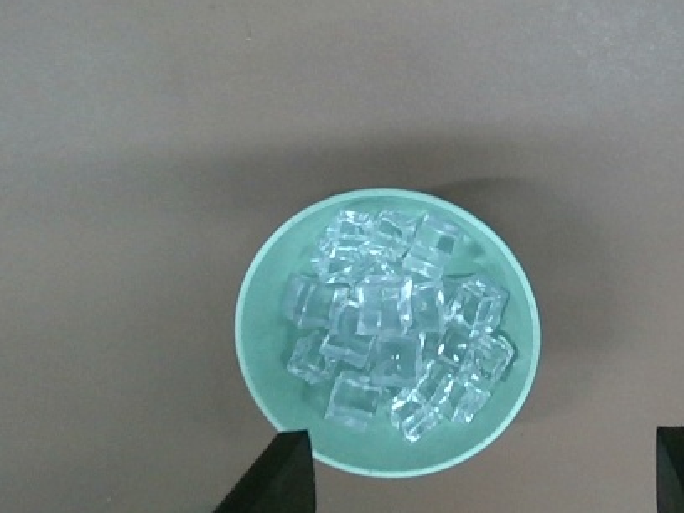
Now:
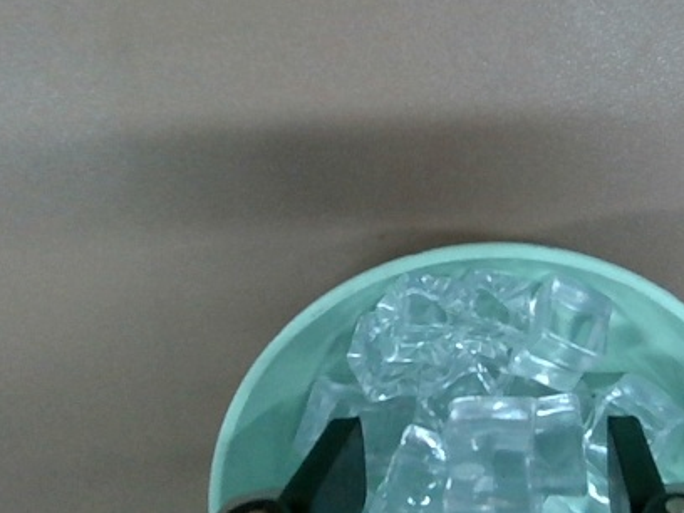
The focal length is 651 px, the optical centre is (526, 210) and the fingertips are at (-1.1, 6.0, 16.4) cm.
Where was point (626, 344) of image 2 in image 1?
[473, 254]
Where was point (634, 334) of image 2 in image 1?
[478, 248]
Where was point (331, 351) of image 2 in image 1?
[301, 256]
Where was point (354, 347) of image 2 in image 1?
[314, 255]
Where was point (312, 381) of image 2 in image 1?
[290, 273]
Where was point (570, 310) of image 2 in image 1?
[439, 233]
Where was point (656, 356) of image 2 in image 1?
[490, 262]
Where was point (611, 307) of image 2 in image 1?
[463, 233]
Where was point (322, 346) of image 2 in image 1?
[295, 251]
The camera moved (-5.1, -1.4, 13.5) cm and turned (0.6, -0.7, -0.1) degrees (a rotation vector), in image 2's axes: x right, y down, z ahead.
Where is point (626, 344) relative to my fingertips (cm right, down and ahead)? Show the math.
Same point in image 1: (473, 254)
Lens distortion: small
Corrected for the turn = (473, 254) rotated by (-0.6, 0.7, 0.1) degrees = (481, 261)
Disparity in x = 481 - 626 = -145 px
Pixels from centre = 481 - 526 = -45 px
Depth = (focal length * move right - pixels from centre * move ahead) / disparity = (651 * (-5.1) - (-45) * 13.5) / (-145) = (-3320.1 - (-607.5)) / (-145) = -2712.6 / (-145) = 18.7 cm
Right of the camera = (x - centre x) * depth / focal length = (626 - 526) * 18.7 / 651 = 2.9 cm
Down from the camera = (y - centre y) * depth / focal length = (344 - 210) * 18.7 / 651 = 3.8 cm
From the fingertips = (right, down, depth) - fingertips = (2.9, 3.8, 18.7) - (-1.1, 6.0, 16.4) = (4.0, -2.2, 2.3) cm
Between the fingers? no
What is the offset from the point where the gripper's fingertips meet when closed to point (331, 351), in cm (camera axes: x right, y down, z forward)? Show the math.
Same point in image 1: (301, 256)
Lens distortion: small
Corrected for the turn = (301, 256) rotated by (-0.6, 0.7, 0.1) degrees = (310, 262)
Disparity in y = 262 - 351 = -89 px
Pixels from centre = 262 - 210 = 52 px
Depth = (focal length * move down - pixels from centre * move ahead) / disparity = (651 * (-1.4) - 52 * 13.5) / (-89) = (-911.4 - 702) / (-89) = -1613.4 / (-89) = 18.1 cm
Right of the camera = (x - centre x) * depth / focal length = (331 - 526) * 18.1 / 651 = -5.4 cm
Down from the camera = (y - centre y) * depth / focal length = (351 - 210) * 18.1 / 651 = 3.9 cm
From the fingertips = (right, down, depth) - fingertips = (-5.4, 3.9, 18.1) - (-1.1, 6.0, 16.4) = (-4.3, -2.1, 1.7) cm
Between the fingers? no
